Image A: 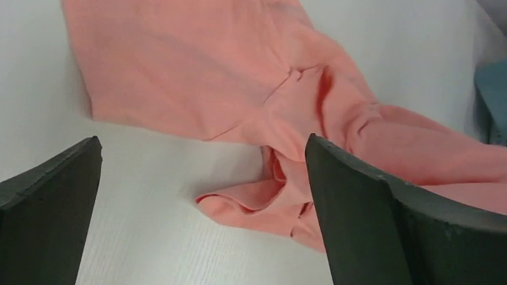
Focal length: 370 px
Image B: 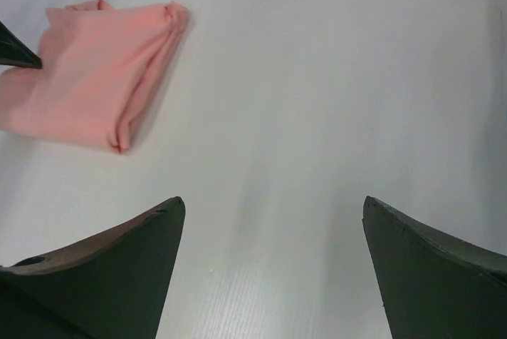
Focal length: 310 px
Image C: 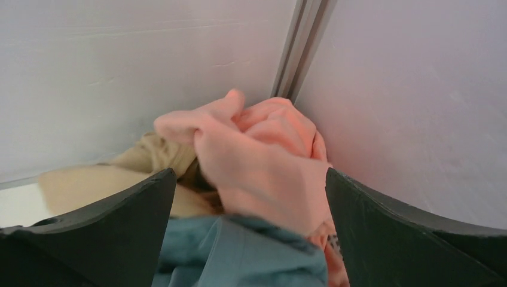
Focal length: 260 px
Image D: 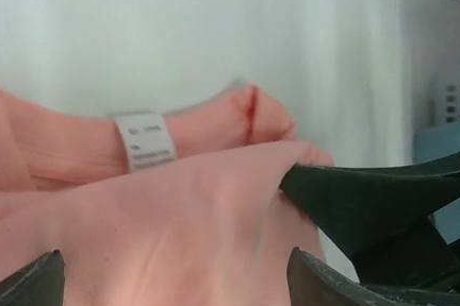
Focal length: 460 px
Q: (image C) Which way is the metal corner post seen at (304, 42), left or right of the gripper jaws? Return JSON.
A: {"value": "right"}
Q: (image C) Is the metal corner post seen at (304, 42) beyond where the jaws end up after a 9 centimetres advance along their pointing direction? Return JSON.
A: {"value": true}
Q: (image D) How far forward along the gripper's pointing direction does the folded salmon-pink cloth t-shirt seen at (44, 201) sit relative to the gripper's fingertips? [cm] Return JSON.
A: {"value_cm": 1.6}
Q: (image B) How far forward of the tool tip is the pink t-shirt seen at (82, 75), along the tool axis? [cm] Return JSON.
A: {"value_cm": 25.1}
